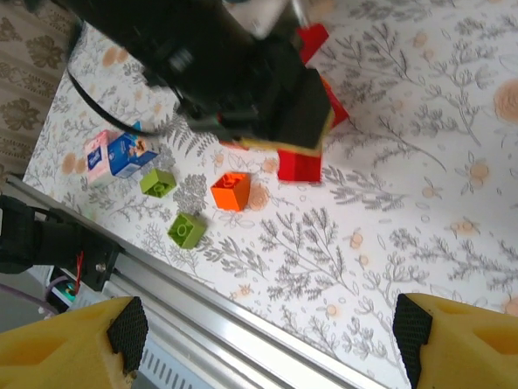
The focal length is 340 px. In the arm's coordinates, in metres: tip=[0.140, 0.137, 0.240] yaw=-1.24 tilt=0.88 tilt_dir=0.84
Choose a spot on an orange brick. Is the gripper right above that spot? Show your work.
Orange brick: pixel (231, 190)
Going straight down, the gripper lands at: (407, 291)
Error right in the picture ≈ -0.159 m
Error up in the picture ≈ 0.104 m
Picture right, in the arm's axes = (cos(yaw), sin(yaw)) = (cos(-1.24), sin(-1.24)) = (0.325, -0.946)
Picture up, in the arm's axes = (-sin(yaw), cos(yaw)) = (0.946, 0.325)
Move = error right * picture right + error up * picture up = -0.159 * (0.325, -0.946) + 0.104 * (0.946, 0.325) = (0.047, 0.184) m
Target = tip + move = (0.140, 0.137) + (0.047, 0.184) = (0.187, 0.321) m
Distance to move = sqrt(0.047^2 + 0.184^2) = 0.190 m
Lined up (within 0.02 m)? 0.190 >= 0.02, so no
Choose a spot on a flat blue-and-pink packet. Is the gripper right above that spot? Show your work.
Flat blue-and-pink packet: pixel (120, 155)
Going straight down, the gripper lands at: (407, 291)
Error right in the picture ≈ -0.353 m
Error up in the picture ≈ 0.185 m
Picture right, in the arm's axes = (cos(yaw), sin(yaw)) = (cos(-1.24), sin(-1.24)) = (0.325, -0.946)
Picture up, in the arm's axes = (-sin(yaw), cos(yaw)) = (0.946, 0.325)
Move = error right * picture right + error up * picture up = -0.353 * (0.325, -0.946) + 0.185 * (0.946, 0.325) = (0.060, 0.394) m
Target = tip + move = (0.140, 0.137) + (0.060, 0.394) = (0.200, 0.531) m
Distance to move = sqrt(0.060^2 + 0.394^2) = 0.399 m
Lined up (within 0.02 m)? 0.399 >= 0.02, so no
